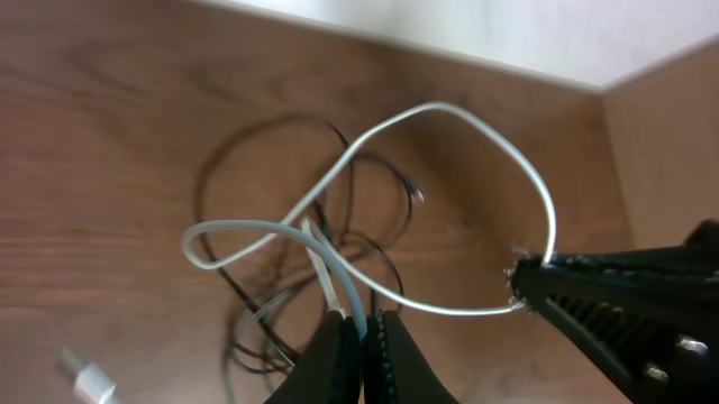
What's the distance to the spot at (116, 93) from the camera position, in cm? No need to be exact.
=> 38
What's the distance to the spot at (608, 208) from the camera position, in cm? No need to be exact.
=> 79
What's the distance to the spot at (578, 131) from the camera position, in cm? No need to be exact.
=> 79
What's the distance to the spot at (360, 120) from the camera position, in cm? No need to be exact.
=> 52
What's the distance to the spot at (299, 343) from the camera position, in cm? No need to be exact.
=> 42
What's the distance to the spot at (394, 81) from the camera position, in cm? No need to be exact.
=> 57
